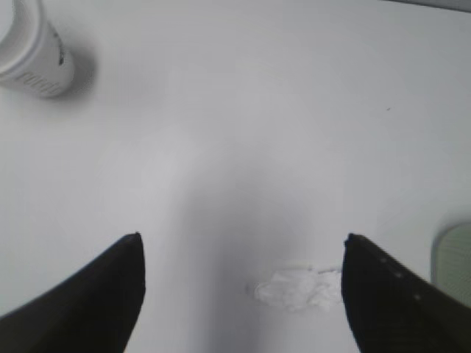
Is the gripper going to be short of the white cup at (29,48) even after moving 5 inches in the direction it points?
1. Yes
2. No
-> 1.
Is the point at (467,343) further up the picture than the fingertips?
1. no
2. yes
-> 1.
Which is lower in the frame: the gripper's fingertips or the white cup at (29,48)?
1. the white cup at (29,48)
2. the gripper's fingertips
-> 2.
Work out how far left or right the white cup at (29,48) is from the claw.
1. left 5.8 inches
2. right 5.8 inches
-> 1.
